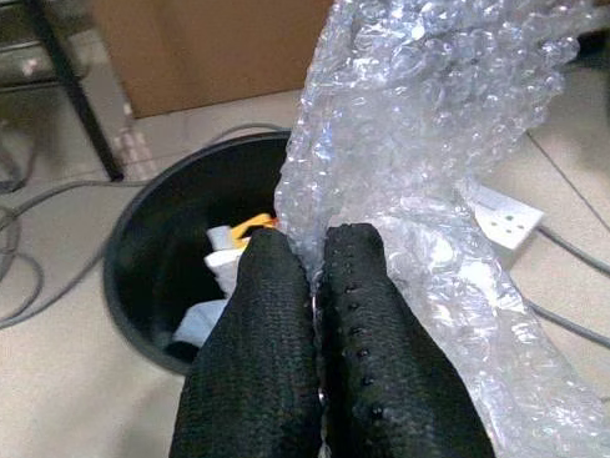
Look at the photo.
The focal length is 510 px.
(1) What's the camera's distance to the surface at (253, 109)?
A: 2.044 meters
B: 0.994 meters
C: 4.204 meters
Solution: B: 0.994 meters
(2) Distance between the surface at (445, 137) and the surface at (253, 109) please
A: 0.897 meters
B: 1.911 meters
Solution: A: 0.897 meters
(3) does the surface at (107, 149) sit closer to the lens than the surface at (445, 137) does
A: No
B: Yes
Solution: A: No
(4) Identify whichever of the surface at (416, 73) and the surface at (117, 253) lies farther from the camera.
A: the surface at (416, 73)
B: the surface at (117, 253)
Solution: B: the surface at (117, 253)
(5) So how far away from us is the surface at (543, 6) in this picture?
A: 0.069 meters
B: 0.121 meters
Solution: B: 0.121 meters
